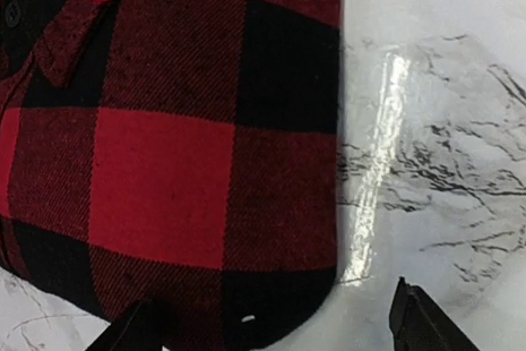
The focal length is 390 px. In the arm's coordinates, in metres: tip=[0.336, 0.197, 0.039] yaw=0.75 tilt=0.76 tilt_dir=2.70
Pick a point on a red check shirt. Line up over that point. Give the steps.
Red check shirt: at (128, 117)
Where the gripper would land: (279, 311)
Error right in the picture ≈ -0.031 m
Error up in the picture ≈ 0.053 m
Picture right, in the arm's axes = (cos(yaw), sin(yaw)) = (cos(0.75), sin(0.75)) = (0.732, 0.682)
Picture up, in the arm's axes = (-sin(yaw), cos(yaw)) = (-0.682, 0.732)
Move = error right × picture right + error up × picture up = -0.031 × (0.732, 0.682) + 0.053 × (-0.682, 0.732) = (-0.059, 0.018) m
New position = tip + move = (0.336, 0.197) + (-0.059, 0.018) = (0.277, 0.215) m
Length of the move = √((-0.059)² + 0.018²) = 0.062 m
Lined up before moving (within 0.02 m)? 0.062 ≥ 0.02, so no
